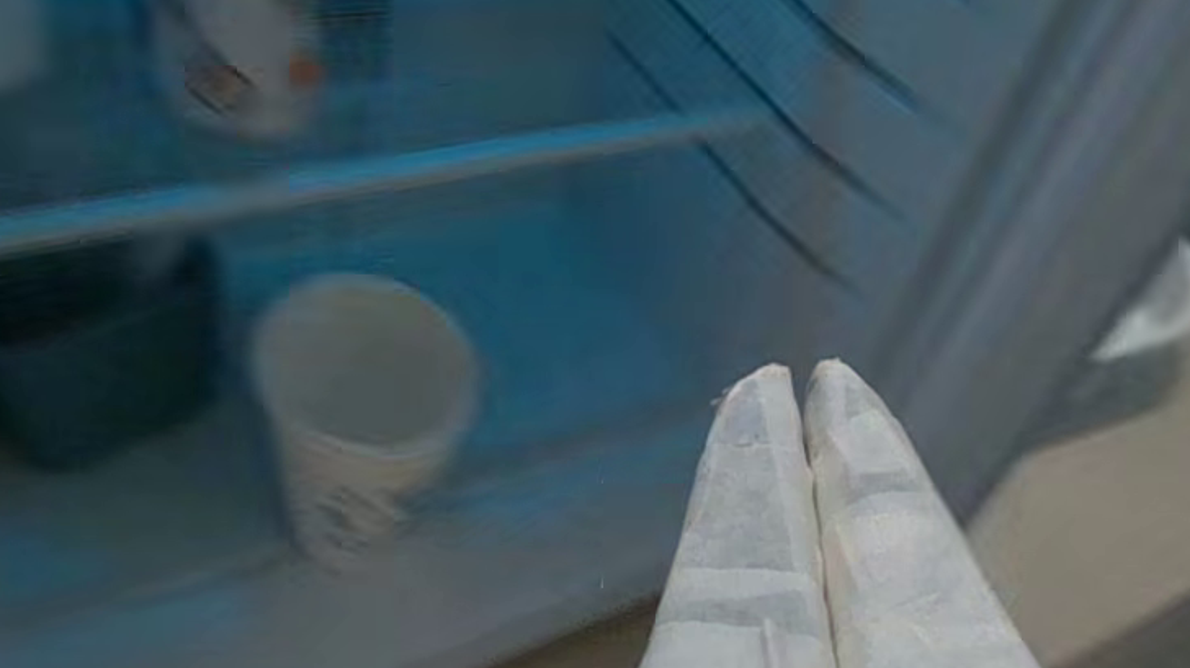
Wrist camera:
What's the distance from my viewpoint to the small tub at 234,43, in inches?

Roughly 11.5 in from the viewpoint.

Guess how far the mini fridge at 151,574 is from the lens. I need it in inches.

15.5 in from the camera.

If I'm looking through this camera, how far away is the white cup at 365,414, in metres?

0.365 m.

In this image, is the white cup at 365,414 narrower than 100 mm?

yes

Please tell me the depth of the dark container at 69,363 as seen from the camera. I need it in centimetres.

About 36.6 cm from the camera.

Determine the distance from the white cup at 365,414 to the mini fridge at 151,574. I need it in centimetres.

11.1 cm

